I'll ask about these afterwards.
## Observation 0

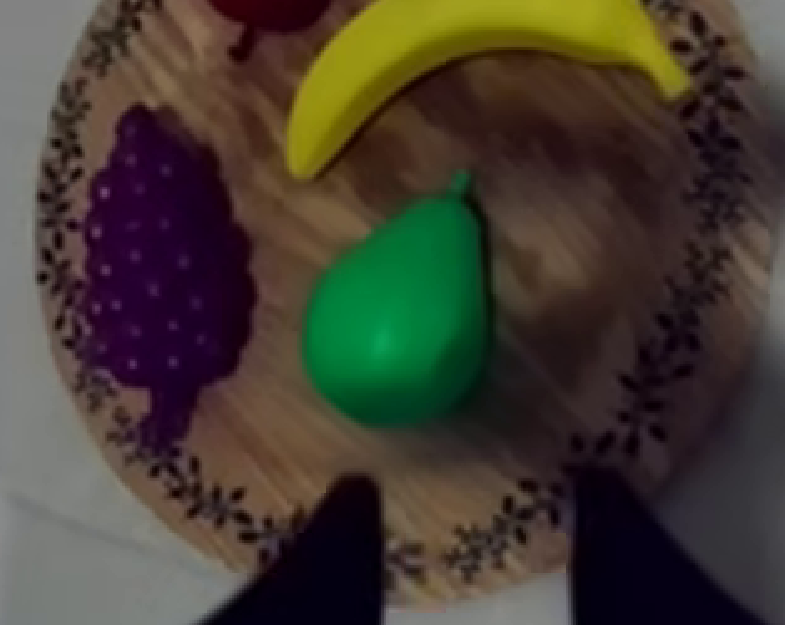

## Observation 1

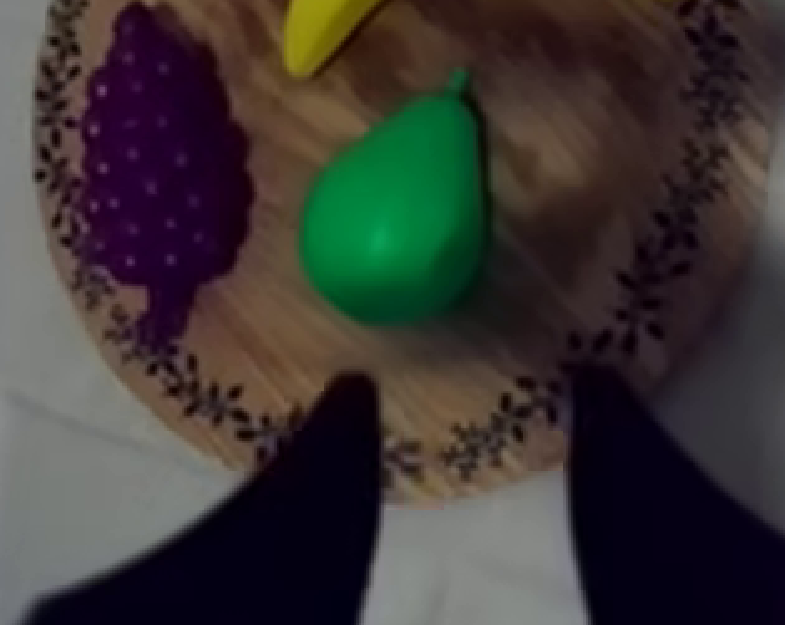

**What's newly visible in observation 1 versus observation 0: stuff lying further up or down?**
Down

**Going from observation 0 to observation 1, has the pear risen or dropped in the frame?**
Risen

